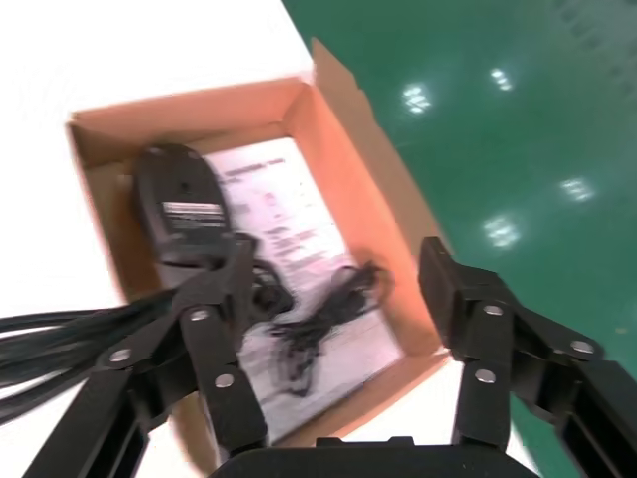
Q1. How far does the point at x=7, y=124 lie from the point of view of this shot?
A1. Depth: 11.2in.

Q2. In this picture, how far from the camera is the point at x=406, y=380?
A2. Looks like 12.6in.

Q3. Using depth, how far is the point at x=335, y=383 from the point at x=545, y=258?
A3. Roughly 13.1in in a straight line.

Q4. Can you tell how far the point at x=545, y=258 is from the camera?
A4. Roughly 20.5in.

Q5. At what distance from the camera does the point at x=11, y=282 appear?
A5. The depth is 10.0in.

